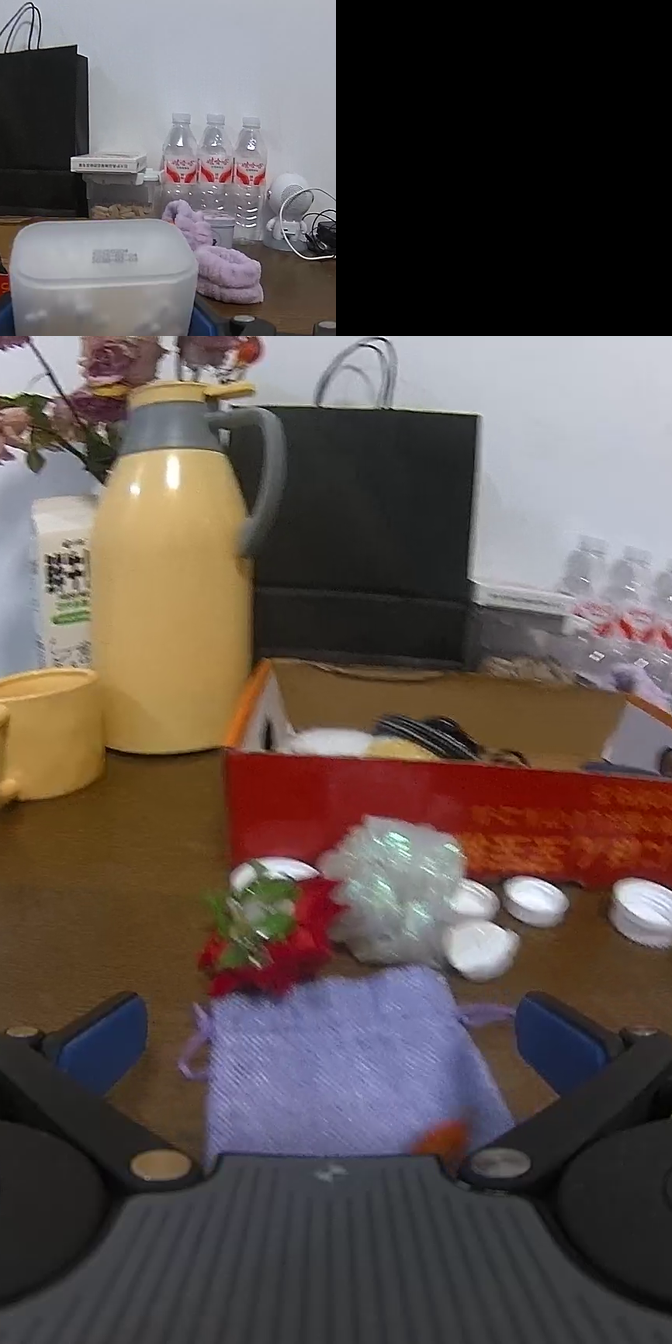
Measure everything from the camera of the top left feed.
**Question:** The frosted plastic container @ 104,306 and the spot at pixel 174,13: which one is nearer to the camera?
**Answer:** The frosted plastic container @ 104,306 sits closer.

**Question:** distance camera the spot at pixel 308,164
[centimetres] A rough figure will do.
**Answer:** Maybe 72 cm.

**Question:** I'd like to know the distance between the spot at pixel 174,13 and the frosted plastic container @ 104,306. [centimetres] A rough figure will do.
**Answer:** Around 68 cm, point to point.

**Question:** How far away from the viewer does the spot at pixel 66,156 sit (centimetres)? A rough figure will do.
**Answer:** It's 59 cm away.

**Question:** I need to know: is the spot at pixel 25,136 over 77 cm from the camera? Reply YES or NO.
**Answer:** NO

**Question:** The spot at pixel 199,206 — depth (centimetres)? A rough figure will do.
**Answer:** I'd estimate 68 cm.

